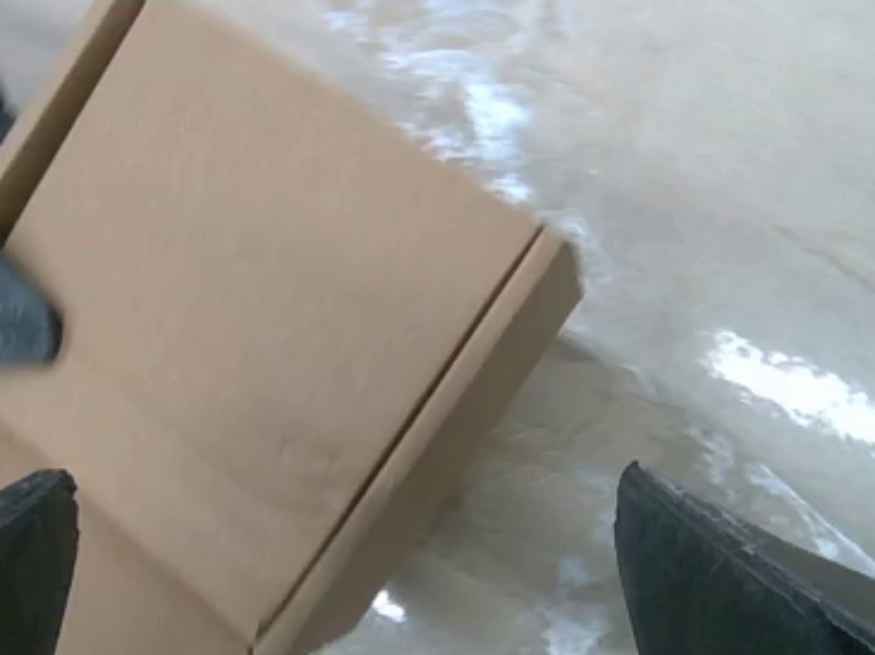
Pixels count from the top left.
(1) Along the gripper's pointing direction, would the box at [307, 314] lie beyond a 2.4 centimetres advance?
Options: No | Yes
Solution: Yes
